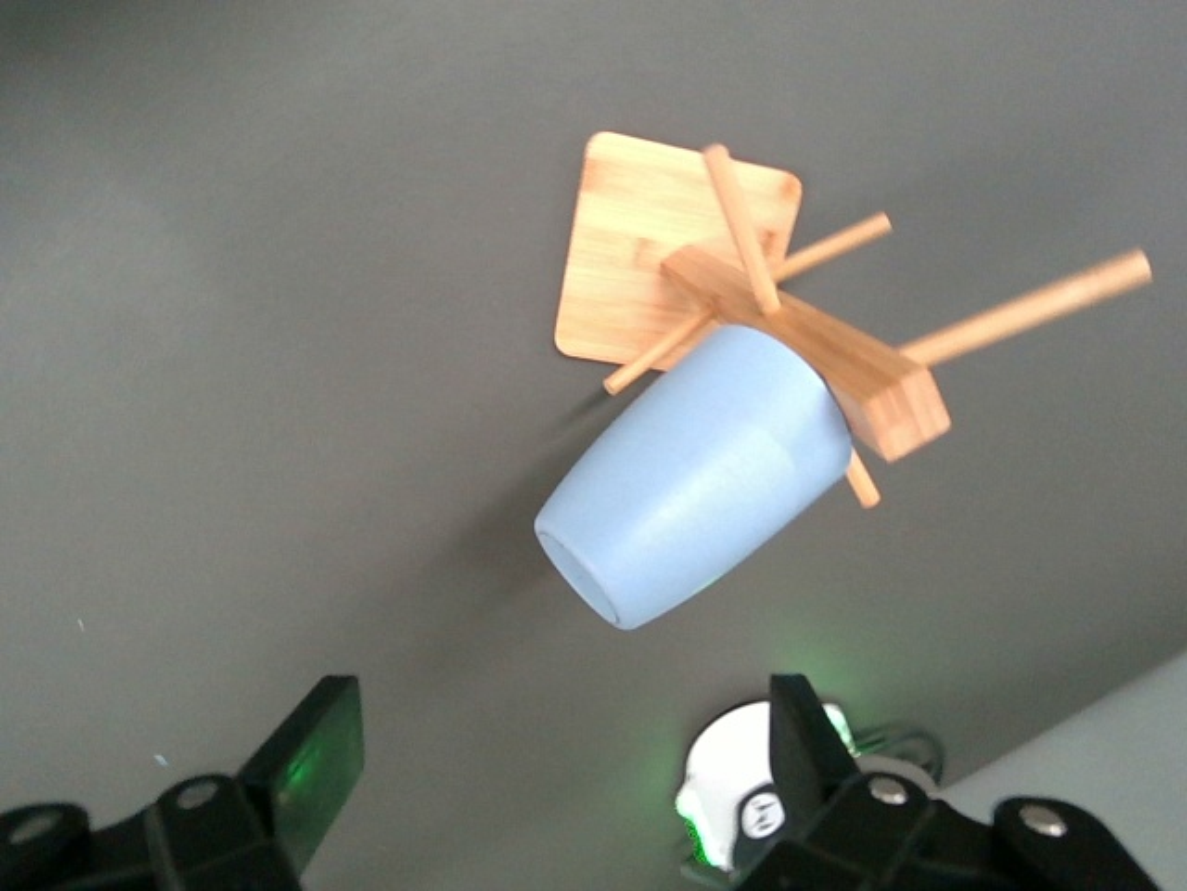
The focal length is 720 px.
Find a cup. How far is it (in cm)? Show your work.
Location: (731, 444)
Edge pixels: (631, 407), (754, 551)
Size in the image = √((754 − 631)² + (551 − 407)²) = 189 px
Physical size ≈ 6.9 cm
Depth = focal length × physical size ÷ size in the image = 720 × 6.9 ÷ 189 = 26.3 cm
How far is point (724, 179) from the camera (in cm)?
29.2
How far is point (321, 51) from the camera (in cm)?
46.1
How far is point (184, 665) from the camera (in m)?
0.613
